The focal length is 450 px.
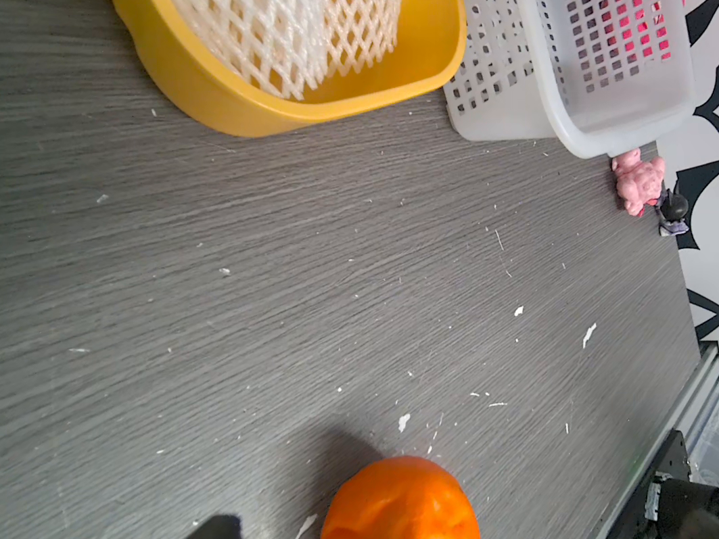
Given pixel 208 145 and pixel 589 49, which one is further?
pixel 589 49

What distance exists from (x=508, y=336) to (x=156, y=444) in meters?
0.241

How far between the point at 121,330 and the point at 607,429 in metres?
0.413

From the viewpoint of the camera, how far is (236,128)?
21.8 cm

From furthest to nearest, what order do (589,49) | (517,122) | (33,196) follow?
(589,49) > (517,122) > (33,196)

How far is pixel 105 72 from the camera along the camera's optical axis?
0.706ft

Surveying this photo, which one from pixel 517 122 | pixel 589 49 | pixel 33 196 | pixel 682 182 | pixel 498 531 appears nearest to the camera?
pixel 33 196

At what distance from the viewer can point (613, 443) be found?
1.341 feet

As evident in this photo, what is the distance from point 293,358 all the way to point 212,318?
44mm

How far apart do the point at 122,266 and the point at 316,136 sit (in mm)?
116

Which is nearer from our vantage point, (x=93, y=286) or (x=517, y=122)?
(x=93, y=286)

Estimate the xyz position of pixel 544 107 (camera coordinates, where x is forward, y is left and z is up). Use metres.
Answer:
(0.223, -0.097, 0.078)

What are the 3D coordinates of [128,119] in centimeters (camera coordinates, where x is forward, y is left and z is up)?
(21.7, 9.3, 5.9)

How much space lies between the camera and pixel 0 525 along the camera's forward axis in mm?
180

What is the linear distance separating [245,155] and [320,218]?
0.048m

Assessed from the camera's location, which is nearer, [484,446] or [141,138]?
[141,138]

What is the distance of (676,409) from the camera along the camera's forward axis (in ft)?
1.639

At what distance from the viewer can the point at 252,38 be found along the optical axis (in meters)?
0.182

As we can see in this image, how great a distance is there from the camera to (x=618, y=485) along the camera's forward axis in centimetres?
40.7

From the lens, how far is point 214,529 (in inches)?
3.66

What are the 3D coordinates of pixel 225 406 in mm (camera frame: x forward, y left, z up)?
(223, 58, -60)

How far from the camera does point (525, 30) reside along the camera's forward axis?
0.720 ft

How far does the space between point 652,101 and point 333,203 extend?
0.306m
